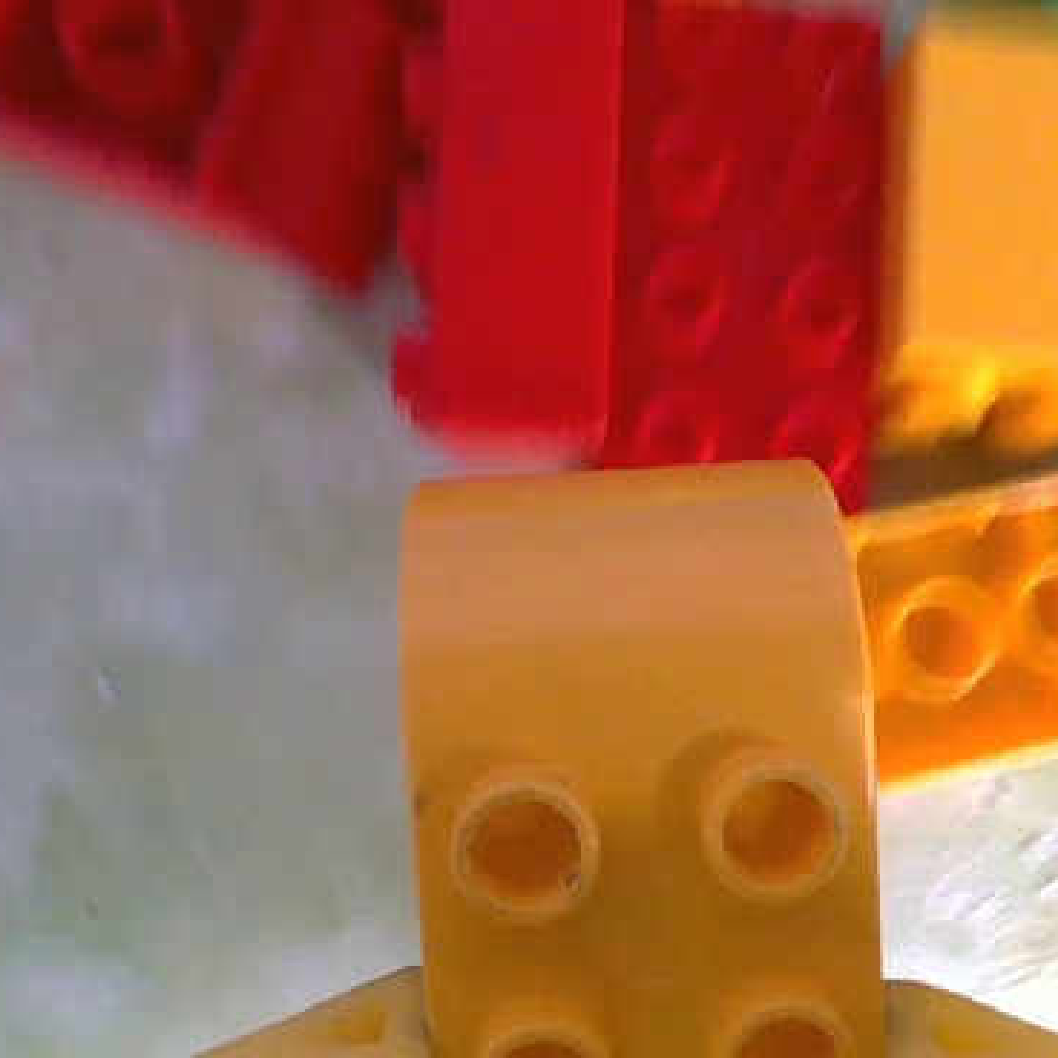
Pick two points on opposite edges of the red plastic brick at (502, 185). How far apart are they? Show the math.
True size ≈ 2.3 cm
Opposite edges: (416, 180), (617, 193)
Size in the image = sqrt((617 - 416)^2 + (193 - 180)^2) = 201 px
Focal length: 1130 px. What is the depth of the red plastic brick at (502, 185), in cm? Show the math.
Depth = focal length * true size / size in the image = 1130 * 2.3 / 201 = 12.9 cm
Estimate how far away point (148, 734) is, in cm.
14.7
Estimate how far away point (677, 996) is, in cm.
7.7
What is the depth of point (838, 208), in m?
0.13
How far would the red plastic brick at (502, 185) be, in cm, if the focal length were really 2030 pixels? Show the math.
Depth = focal length * true size / size in the image = 2030 * 2.3 / 201 = 23.2 cm
